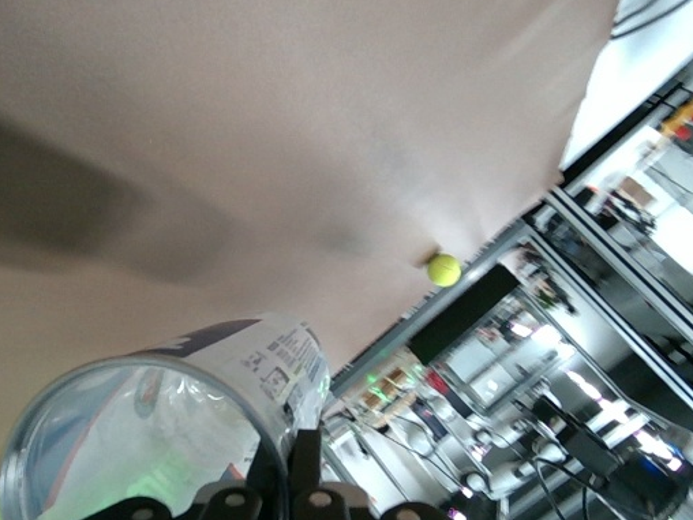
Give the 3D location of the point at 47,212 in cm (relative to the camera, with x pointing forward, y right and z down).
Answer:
(27.3, -15.9, -2.5)

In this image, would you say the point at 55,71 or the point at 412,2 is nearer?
the point at 55,71

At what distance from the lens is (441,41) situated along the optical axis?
1.381 ft

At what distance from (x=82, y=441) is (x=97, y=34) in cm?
16.3

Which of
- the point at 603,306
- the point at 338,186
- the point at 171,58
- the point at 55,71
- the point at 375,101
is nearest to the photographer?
the point at 55,71

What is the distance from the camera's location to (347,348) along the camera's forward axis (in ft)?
4.222

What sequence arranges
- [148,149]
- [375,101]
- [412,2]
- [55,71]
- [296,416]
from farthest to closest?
1. [375,101]
2. [412,2]
3. [148,149]
4. [55,71]
5. [296,416]

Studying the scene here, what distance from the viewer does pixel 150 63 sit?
248 mm

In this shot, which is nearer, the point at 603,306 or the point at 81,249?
the point at 81,249

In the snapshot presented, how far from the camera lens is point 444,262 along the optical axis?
1.071 metres

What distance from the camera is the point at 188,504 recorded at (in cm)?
18.4

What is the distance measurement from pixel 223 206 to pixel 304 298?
1.118 ft

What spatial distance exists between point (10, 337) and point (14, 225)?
10.9 cm

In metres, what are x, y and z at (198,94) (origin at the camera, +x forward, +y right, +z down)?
(0.285, -0.080, -0.089)

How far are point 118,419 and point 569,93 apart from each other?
81.1cm

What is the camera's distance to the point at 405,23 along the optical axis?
1.212 ft

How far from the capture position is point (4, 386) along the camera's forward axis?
37.4 centimetres

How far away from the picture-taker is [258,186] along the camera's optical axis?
1.324 feet

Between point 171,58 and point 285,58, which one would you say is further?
point 285,58

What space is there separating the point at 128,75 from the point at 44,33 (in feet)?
0.149

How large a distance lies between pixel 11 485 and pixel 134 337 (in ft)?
1.068

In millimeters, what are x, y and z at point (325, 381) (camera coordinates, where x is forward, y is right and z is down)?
(231, -10, 54)

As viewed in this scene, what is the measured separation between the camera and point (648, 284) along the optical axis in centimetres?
125.6
